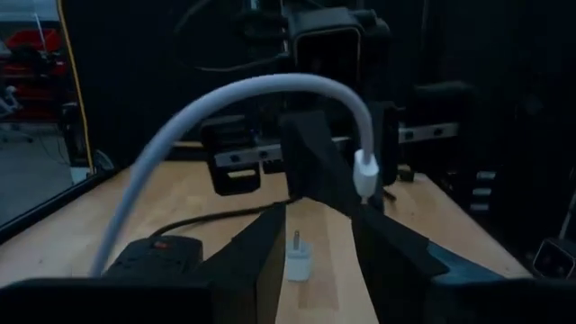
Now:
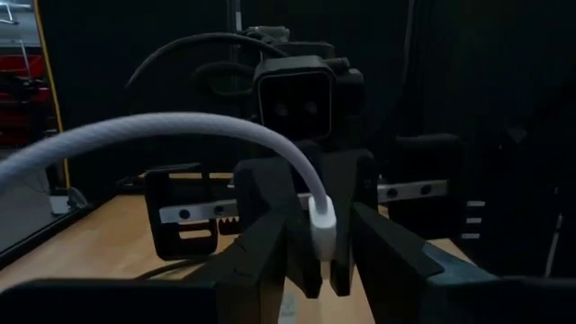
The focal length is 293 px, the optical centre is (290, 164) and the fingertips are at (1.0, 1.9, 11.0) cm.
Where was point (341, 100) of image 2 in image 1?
[368, 53]
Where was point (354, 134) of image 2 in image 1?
[373, 83]
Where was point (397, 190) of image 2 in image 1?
[413, 132]
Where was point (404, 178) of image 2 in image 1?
[419, 122]
